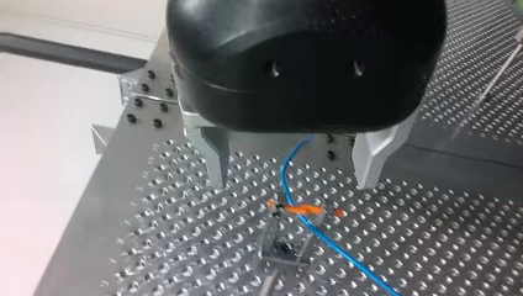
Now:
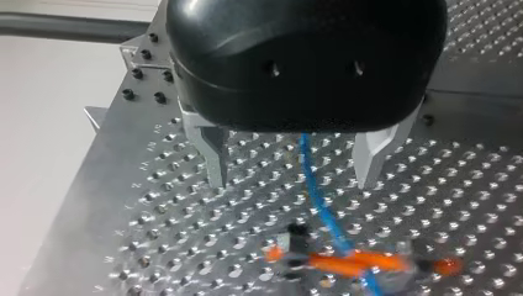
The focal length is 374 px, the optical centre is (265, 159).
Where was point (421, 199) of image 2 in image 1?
[347, 213]
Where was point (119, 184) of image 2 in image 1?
[125, 187]
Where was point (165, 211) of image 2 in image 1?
[162, 209]
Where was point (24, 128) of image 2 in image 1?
[37, 137]
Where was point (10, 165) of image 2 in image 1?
[27, 167]
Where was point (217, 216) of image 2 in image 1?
[201, 215]
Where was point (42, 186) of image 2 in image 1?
[57, 185]
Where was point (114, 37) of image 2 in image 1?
[111, 68]
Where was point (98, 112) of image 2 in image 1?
[103, 130]
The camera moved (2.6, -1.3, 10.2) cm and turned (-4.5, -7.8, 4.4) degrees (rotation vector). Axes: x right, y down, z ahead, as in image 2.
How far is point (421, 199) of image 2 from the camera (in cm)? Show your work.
Match in image 1: (347, 213)
Lens distortion: small
With the camera's turn undone = (347, 213) rotated by (4.5, 7.8, -4.4) degrees = (404, 176)
Parallax in y = 176 - 199 = -23 px
Pixels from centre = 176 - 159 = 17 px
Depth = (focal length × move down - pixels from centre × move ahead) / parallax = (374 × (-1.3) - 17 × 10.2) / (-23) = (-486.2 - 173.4) / (-23) = -659.6 / (-23) = 28.7 cm
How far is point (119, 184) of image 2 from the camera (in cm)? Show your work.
Match in image 1: (125, 187)
Lens distortion: small
With the camera's turn undone = (125, 187) rotated by (4.5, 7.8, -4.4) degrees = (182, 165)
Parallax in x = 182 - 119 = 63 px
Pixels from centre = 182 - 265 = -83 px
Depth = (focal length × move right - pixels from centre × move ahead) / parallax = (374 × 2.6 - (-83) × 10.2) / 63 = (972.4 - (-846.6)) / 63 = 1819 / 63 = 28.9 cm
